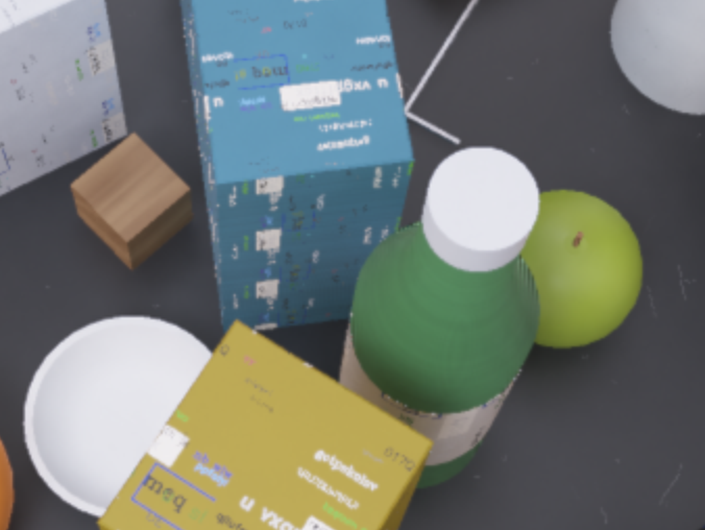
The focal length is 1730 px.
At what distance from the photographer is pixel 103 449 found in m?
0.670

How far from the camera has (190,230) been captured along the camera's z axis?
706 millimetres

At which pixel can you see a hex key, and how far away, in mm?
(436, 61), 735 mm

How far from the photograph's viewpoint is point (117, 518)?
47.5cm

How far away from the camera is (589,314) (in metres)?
0.655

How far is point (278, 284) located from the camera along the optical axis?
2.111 ft

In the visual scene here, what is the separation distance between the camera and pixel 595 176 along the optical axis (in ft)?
2.376

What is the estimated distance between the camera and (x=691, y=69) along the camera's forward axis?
701 millimetres

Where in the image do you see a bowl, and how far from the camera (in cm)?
[107,403], 67.6 cm
